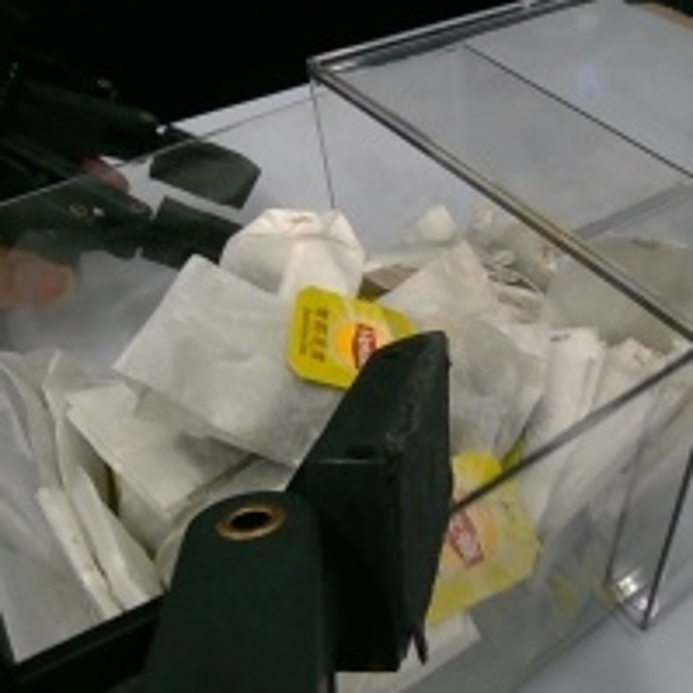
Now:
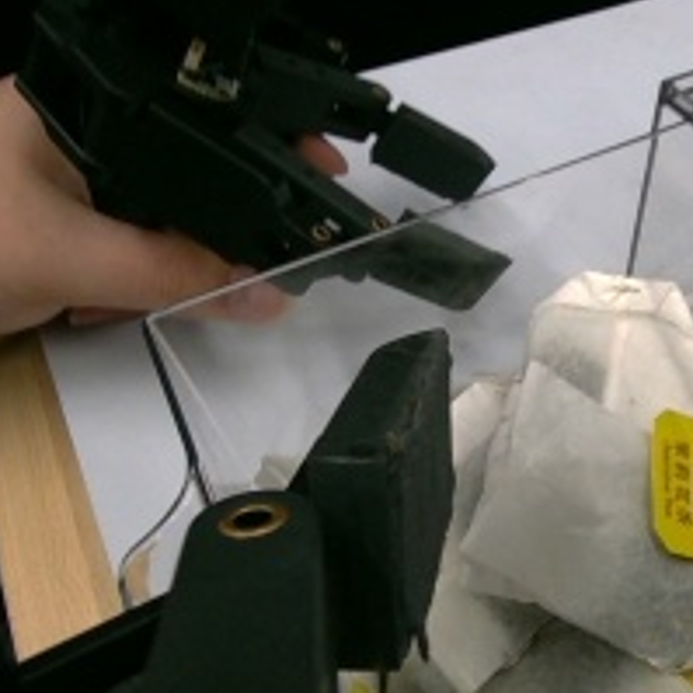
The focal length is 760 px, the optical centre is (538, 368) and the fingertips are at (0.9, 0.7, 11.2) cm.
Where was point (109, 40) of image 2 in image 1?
out of view
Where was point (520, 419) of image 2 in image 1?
[176, 290]
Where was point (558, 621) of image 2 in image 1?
[231, 448]
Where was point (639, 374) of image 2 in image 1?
[309, 276]
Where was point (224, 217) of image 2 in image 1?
out of view
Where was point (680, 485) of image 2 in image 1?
[317, 336]
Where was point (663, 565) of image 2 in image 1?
[298, 389]
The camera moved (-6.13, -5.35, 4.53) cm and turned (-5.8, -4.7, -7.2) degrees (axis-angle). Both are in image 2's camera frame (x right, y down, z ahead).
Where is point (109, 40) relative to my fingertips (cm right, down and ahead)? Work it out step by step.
Same point in image 1: out of view, so can't triangulate
Depth: about 18.2 cm
Right of the camera: about -10.4 cm
Down from the camera: about -8.0 cm
Offset = (right, down, depth) - fingertips = (-10.4, -8.0, 18.2) - (0.9, 0.7, 11.2) = (-11.3, -8.7, 7.0) cm
Between the fingers? no
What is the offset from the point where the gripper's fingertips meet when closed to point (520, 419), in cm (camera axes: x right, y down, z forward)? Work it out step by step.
Same point in image 1: (176, 290)
Lens distortion: small
With the camera's turn undone = (176, 290) rotated by (5.8, 4.7, 7.2) degrees = (261, 175)
Parallax in x = 261 - 520 = -259 px
Pixels from centre = 261 - 538 = -277 px
Depth = (focal length * move right - pixels from centre * move ahead) / parallax = (760 * (-6.13) - (-277) * 4.53) / (-259) = (-4658.8 - (-1254.81)) / (-259) = -3403.99 / (-259) = 13.1 cm
Right of the camera = (x - centre x) * depth / focal length = (520 - 538) * 13.1 / 760 = -0.3 cm
Down from the camera = (y - centre y) * depth / focal length = (419 - 368) * 13.1 / 760 = 0.9 cm
Offset = (right, down, depth) - fingertips = (-0.3, 0.9, 13.1) - (0.9, 0.7, 11.2) = (-1.2, 0.2, 1.9) cm
Between the fingers? no
